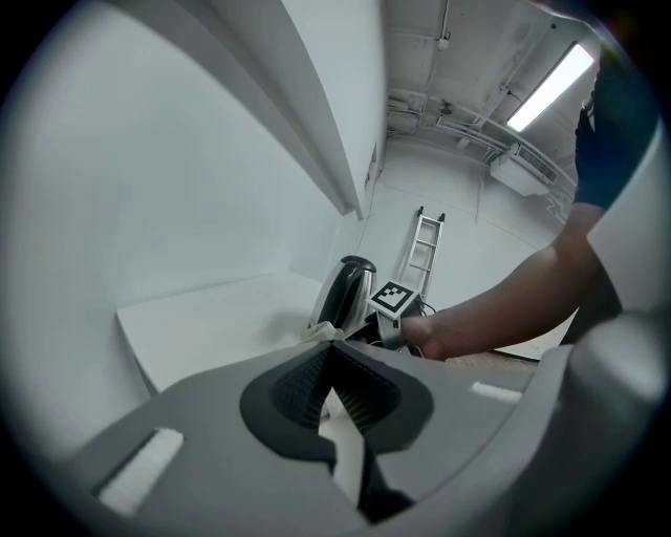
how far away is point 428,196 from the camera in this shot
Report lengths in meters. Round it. 2.05
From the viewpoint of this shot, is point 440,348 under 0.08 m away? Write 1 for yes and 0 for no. 0
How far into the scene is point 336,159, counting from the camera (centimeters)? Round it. 79
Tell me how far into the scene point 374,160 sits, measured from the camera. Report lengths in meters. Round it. 1.76
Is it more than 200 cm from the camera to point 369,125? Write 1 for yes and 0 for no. 0
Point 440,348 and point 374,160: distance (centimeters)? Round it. 218
